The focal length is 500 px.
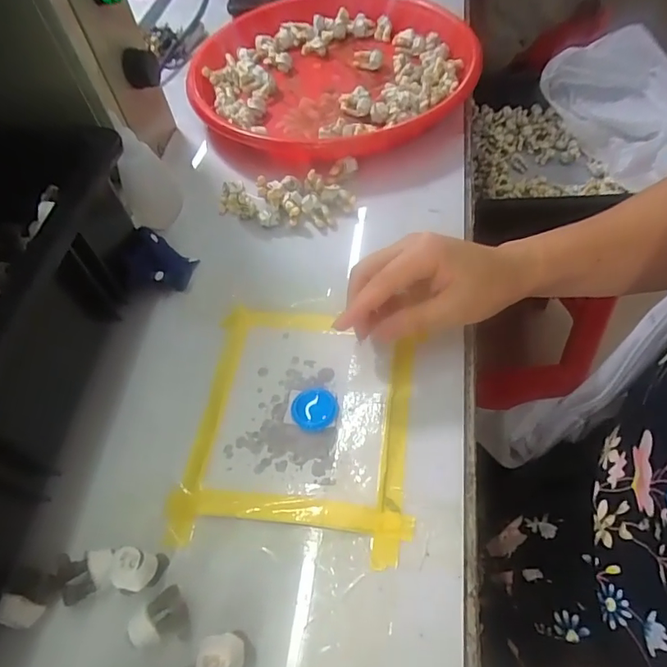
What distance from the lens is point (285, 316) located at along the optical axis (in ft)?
1.236

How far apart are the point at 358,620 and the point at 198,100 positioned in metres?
0.468

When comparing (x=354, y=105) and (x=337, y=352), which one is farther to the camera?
(x=354, y=105)

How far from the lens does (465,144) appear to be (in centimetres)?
48.3

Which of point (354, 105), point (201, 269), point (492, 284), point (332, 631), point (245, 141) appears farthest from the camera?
point (354, 105)

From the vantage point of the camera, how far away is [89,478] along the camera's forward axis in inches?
12.11

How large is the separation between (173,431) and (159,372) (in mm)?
47

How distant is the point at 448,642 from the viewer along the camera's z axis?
24.8 cm

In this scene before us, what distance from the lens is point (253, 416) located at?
32.8 cm

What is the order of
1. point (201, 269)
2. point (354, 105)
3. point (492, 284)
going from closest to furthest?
point (492, 284)
point (201, 269)
point (354, 105)

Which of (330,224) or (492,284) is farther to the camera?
(330,224)

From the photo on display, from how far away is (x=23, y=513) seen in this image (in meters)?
0.289

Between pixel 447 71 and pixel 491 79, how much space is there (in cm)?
81.0

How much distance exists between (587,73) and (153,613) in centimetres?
89.5

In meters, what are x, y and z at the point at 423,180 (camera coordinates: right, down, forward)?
(0.092, -0.155, 0.505)

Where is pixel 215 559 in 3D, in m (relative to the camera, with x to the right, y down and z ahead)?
(-0.066, 0.127, 0.280)

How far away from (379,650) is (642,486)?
6.68 inches

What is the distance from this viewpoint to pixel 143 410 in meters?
0.339

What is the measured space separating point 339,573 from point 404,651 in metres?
0.049

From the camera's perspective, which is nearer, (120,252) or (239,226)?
(120,252)

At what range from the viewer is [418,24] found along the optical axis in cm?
60.9

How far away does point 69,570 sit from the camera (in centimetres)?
27.3

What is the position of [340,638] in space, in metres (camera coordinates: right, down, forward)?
(0.004, 0.157, 0.253)
